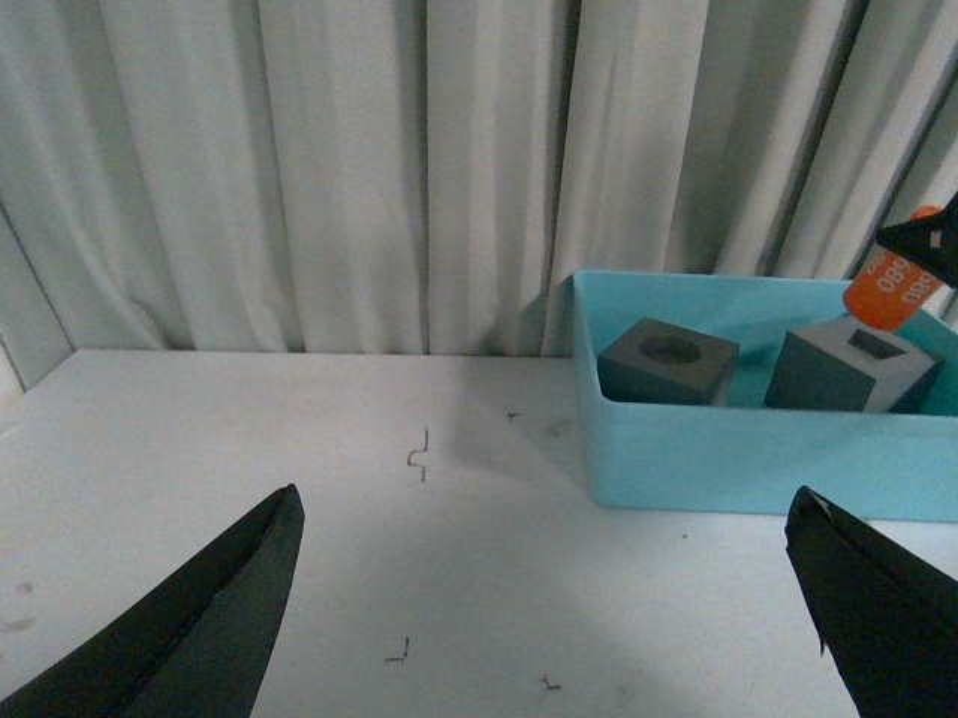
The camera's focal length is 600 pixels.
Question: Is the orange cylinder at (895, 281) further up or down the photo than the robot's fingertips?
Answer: Up

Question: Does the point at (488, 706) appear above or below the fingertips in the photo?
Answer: Below

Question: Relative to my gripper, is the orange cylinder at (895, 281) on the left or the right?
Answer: Right

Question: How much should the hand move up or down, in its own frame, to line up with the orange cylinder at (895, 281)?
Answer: Down 8.1 cm

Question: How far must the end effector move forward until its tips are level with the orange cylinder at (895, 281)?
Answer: 29.9 cm

